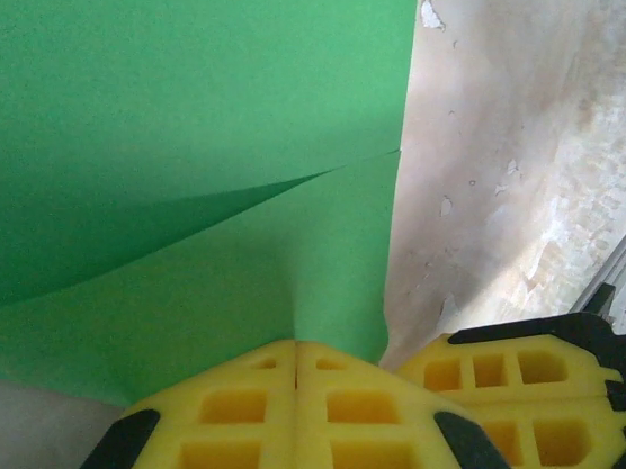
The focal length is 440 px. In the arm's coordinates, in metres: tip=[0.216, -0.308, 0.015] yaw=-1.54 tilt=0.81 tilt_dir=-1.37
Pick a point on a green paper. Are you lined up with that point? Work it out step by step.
Green paper: at (293, 267)
Going straight down, the gripper lands at: (288, 359)
Gap right in the picture ≈ 0.001 m
Gap up in the picture ≈ 0.023 m
Picture right, in the arm's axes = (cos(yaw), sin(yaw)) = (cos(-1.54), sin(-1.54)) = (0.031, -1.000)
Picture up, in the arm's axes = (-sin(yaw), cos(yaw)) = (1.000, 0.031)
Move = gap right · picture right + gap up · picture up = 0.001 · (0.031, -1.000) + 0.023 · (1.000, 0.031) = (0.023, 0.000) m
Target = tip + move = (0.216, -0.308) + (0.023, 0.000) = (0.239, -0.308) m
Length of the move = √(0.023² + 0.000²) = 0.023 m
Lined up (within 0.02 m)? 0.023 ≥ 0.02, so no
